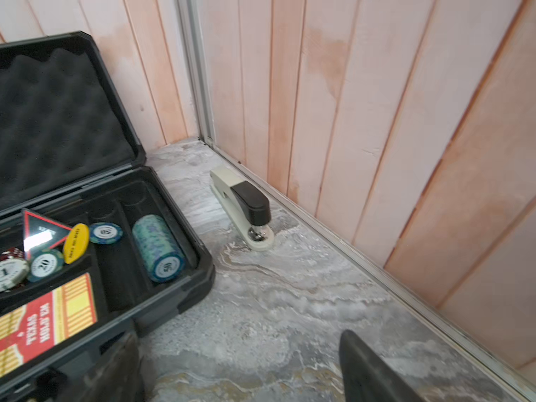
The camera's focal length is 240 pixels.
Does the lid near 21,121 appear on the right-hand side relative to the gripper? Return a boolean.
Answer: False
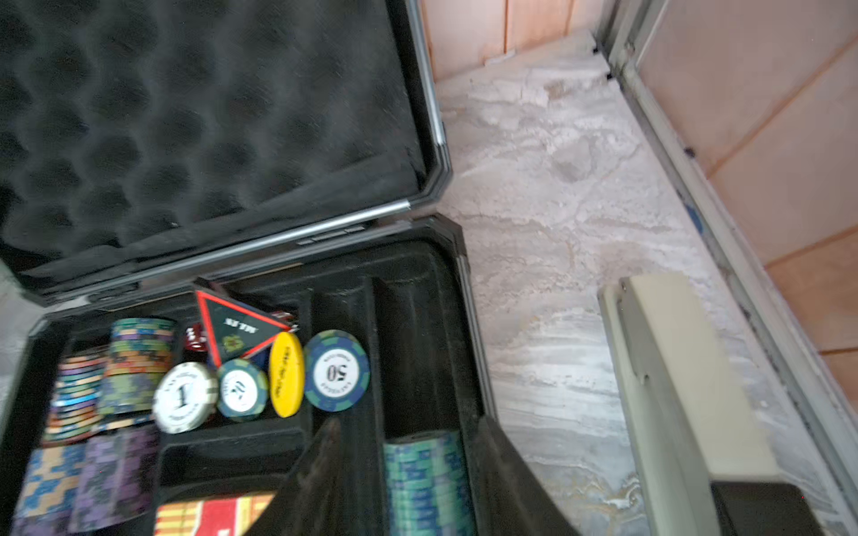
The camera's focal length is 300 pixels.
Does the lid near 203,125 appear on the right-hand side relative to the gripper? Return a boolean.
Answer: False
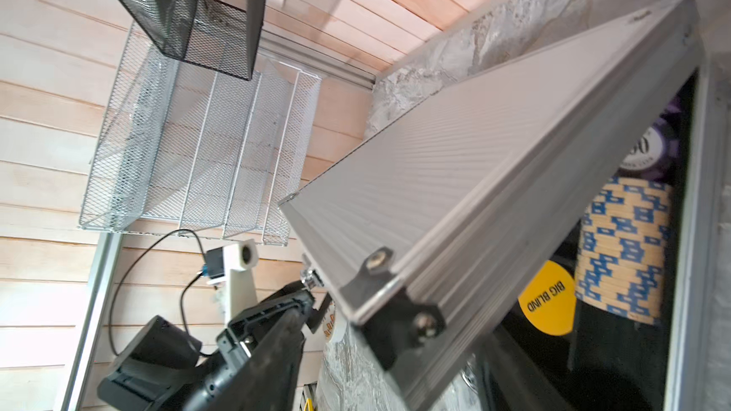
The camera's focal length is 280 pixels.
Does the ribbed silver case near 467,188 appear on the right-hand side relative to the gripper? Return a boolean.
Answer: True
